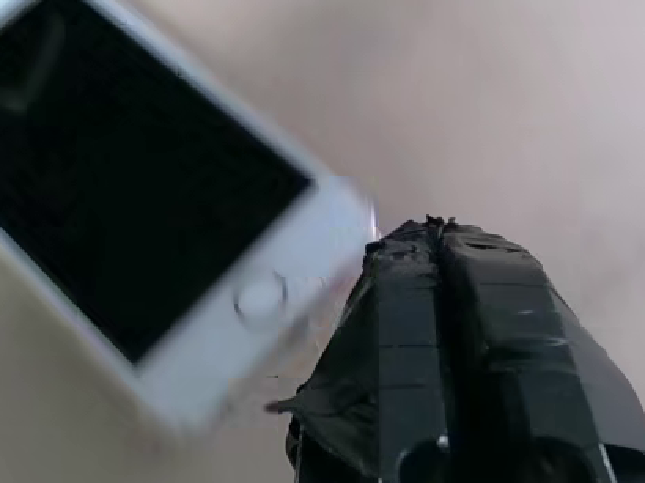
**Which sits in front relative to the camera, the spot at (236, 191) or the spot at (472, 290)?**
The spot at (472, 290)

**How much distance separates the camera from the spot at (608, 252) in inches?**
4.9in

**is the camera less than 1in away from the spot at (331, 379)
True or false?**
False

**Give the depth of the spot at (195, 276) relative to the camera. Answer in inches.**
5.1in

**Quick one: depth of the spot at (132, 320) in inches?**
5.1in

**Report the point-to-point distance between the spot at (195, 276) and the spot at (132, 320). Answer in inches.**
0.6in

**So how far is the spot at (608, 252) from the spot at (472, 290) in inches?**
2.8in

